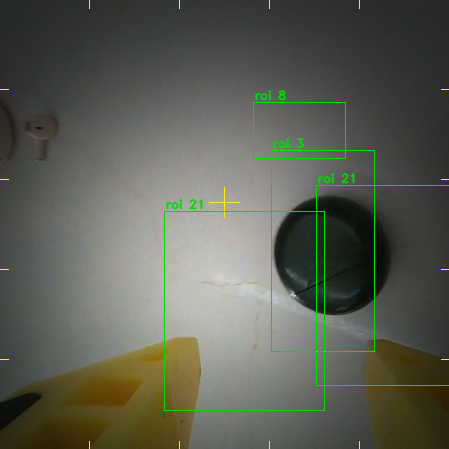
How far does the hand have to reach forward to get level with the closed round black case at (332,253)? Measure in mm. 55 millimetres
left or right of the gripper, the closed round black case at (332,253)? Right
